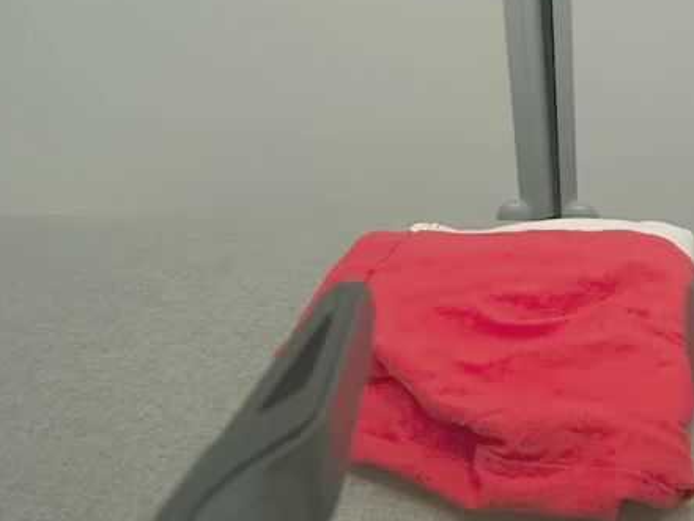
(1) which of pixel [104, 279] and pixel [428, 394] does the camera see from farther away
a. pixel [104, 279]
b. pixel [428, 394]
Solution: a.
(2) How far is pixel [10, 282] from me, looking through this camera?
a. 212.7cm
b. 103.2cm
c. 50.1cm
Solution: c.
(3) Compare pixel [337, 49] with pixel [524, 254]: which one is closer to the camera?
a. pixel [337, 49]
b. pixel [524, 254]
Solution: b.
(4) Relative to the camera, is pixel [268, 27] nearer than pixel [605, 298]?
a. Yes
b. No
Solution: b.
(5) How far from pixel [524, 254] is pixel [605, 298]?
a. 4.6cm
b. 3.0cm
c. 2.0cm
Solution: a.
